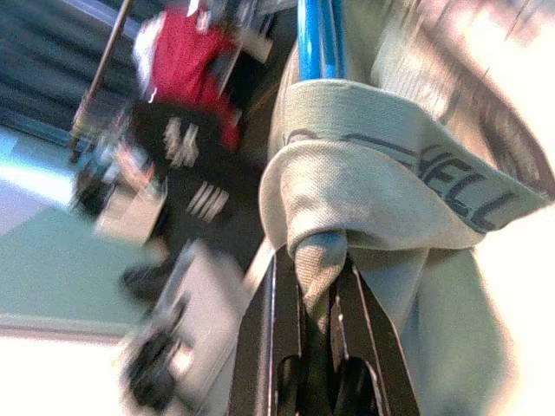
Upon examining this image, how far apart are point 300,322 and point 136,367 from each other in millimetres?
1192

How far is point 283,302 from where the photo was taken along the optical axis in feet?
0.245

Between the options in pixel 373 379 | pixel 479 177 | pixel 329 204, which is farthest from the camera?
pixel 479 177

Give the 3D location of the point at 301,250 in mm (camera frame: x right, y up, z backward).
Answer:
(5, -10, -82)

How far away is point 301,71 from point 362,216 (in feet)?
0.172

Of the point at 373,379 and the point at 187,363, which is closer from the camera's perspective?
the point at 373,379

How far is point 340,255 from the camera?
80mm

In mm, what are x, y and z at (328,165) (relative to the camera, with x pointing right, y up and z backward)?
(12, 10, -88)

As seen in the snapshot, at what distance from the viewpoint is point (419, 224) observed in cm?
10.4

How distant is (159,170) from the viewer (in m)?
0.860

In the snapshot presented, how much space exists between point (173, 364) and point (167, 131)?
0.698 metres

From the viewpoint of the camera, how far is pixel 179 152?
0.885m

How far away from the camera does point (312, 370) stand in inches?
2.89

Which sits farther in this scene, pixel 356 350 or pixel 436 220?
pixel 436 220

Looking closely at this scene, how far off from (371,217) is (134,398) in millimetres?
1190

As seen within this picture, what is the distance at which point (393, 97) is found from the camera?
0.100 meters

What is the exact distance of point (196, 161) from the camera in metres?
0.897

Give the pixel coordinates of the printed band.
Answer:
(414, 136)
